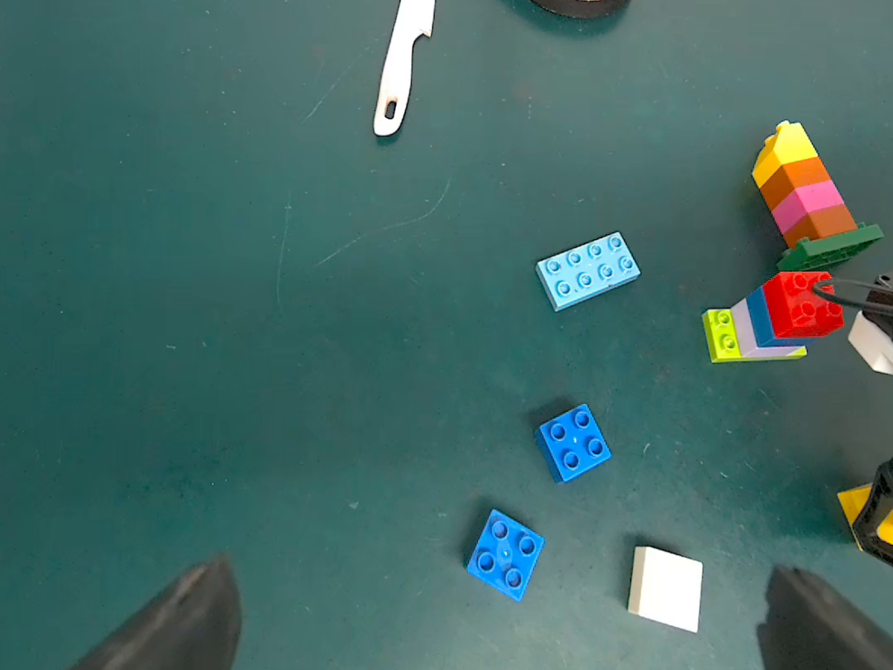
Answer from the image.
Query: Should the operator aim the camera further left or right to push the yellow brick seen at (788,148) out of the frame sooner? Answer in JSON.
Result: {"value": "left"}
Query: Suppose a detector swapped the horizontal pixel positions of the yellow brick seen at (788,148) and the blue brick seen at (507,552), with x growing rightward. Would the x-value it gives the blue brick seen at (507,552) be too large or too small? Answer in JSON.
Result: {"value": "too large"}
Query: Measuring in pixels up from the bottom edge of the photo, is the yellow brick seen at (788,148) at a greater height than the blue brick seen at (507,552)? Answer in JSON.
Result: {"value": "yes"}
